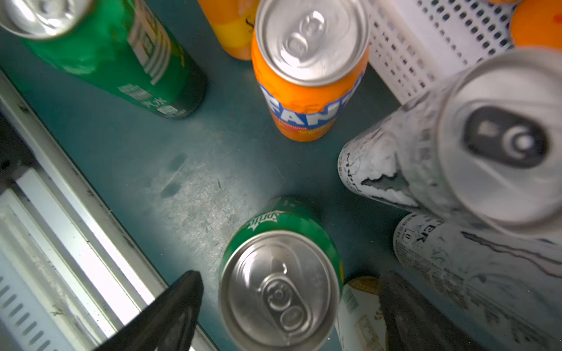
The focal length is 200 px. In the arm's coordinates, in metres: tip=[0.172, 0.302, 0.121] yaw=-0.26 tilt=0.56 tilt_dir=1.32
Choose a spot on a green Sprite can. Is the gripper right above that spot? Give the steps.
Green Sprite can: at (279, 289)
Where the gripper would land: (287, 284)
Offset right in the image ≈ -0.003 m
Offset up in the image ≈ 0.000 m
Image right, in the arm's axes = (cos(yaw), sin(yaw)) = (cos(-0.26), sin(-0.26)) = (0.966, -0.257)
Image up, in the arm's axes = (-sin(yaw), cos(yaw)) = (0.257, 0.966)
Move = offset right · image right + offset up · image up = -0.003 · (0.966, -0.257) + 0.000 · (0.257, 0.966) = (-0.003, 0.001) m
New position = tip + move = (0.172, 0.302) + (-0.003, 0.001) = (0.169, 0.303) m
Distance to move = √((-0.003)² + 0.001²) = 0.003 m
Lined up (within 0.02 m)? 0.003 < 0.02, so yes
